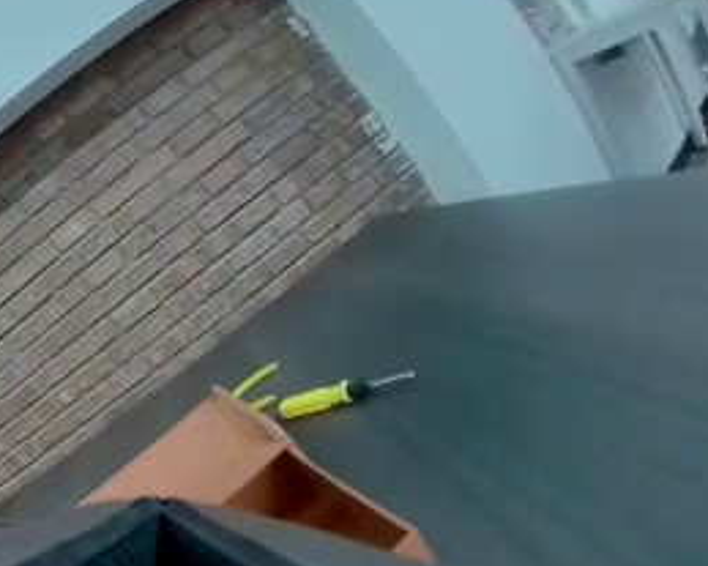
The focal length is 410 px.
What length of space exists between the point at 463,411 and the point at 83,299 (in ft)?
2.731

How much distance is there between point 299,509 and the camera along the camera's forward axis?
0.915 feet

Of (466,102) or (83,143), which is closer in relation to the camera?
(83,143)

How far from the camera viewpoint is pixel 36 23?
0.610 meters

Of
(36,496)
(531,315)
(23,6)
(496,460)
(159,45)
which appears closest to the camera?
(496,460)

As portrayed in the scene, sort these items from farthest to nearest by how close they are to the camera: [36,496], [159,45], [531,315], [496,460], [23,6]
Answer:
[159,45], [23,6], [36,496], [531,315], [496,460]

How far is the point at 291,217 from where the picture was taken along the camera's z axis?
3.270 feet

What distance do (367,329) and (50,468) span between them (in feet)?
2.291

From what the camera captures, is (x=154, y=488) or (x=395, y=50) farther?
(x=395, y=50)

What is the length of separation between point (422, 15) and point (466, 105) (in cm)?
22.3

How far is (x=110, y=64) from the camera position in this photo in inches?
31.27

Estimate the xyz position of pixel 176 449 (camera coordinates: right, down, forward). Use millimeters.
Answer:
(-139, 142, 308)

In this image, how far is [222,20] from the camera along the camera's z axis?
2.993 ft

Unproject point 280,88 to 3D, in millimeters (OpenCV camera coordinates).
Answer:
(-152, -477, 979)

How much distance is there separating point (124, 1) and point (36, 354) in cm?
83.9

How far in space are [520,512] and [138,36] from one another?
1.096 meters

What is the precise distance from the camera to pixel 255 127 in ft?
3.131

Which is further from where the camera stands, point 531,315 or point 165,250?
point 165,250

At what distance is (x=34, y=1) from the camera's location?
603 mm

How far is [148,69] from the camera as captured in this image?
0.837 metres

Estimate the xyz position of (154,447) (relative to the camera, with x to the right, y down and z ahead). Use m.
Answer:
(-0.169, 0.152, 0.327)

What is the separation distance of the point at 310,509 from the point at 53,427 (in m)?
0.848

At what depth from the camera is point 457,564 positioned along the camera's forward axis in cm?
20.2
